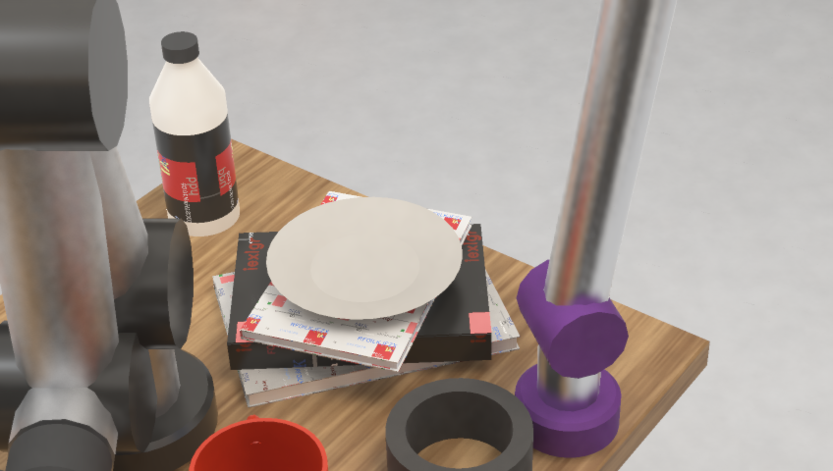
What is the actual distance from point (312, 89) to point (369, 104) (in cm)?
11.7

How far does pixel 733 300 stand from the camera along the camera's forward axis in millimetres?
2244

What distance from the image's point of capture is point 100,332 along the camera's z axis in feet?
3.222

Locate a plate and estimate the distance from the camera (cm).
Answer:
(363, 258), 120.8 cm

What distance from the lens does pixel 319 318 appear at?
1.158 m

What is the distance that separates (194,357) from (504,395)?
0.792 ft

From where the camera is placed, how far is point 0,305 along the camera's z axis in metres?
1.260

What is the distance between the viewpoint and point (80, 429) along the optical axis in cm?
97.4

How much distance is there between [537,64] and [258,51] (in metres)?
0.525

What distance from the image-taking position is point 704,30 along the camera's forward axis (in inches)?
112.75

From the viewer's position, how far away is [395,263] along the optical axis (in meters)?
1.202

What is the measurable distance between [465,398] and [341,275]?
0.159 meters

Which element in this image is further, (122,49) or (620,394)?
(620,394)

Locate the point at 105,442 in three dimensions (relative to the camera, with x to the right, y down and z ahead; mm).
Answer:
(-203, 135, 988)

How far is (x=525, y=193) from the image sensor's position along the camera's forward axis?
8.102ft

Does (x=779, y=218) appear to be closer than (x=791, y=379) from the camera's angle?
No

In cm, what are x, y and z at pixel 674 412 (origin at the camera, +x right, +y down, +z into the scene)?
(35.1, 24.2, 206.2)

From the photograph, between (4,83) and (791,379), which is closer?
(4,83)
